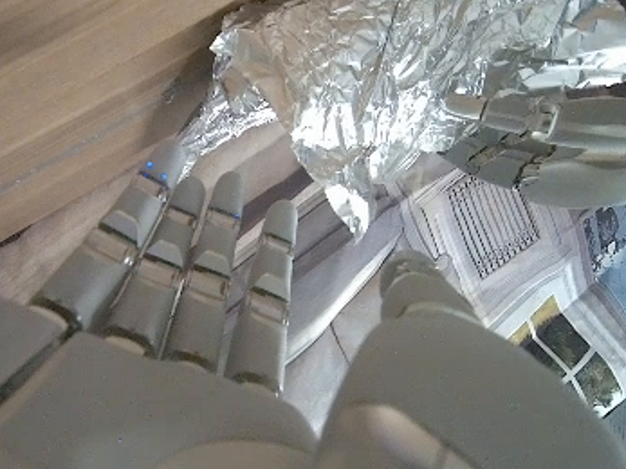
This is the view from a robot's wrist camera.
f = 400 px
Relative to the camera, is the surface at <531, 114> farther off than the surface at <253, 148>?
=> No
Relative to the camera, is the surface at <249, 190> farther off than the surface at <614, 392>?
=> No
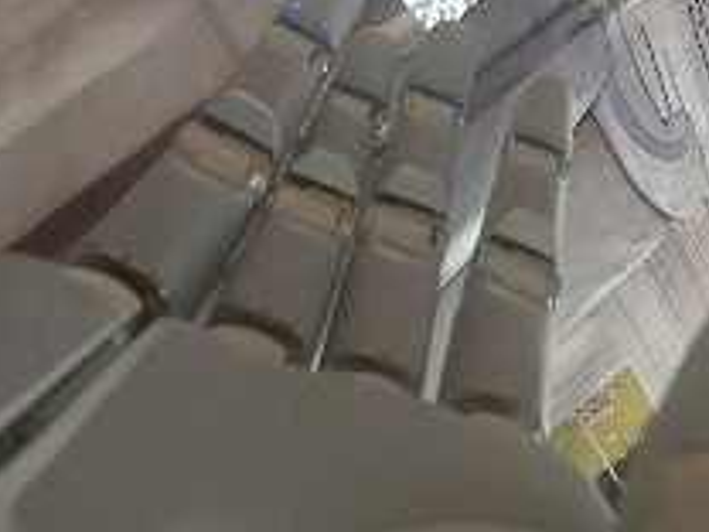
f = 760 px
Relative to the camera, is the surface at <581, 216> farther off than the surface at <56, 83>?
=> Yes
Relative to the camera, is the surface at <703, 104> farther off than the surface at <25, 5>?
=> Yes
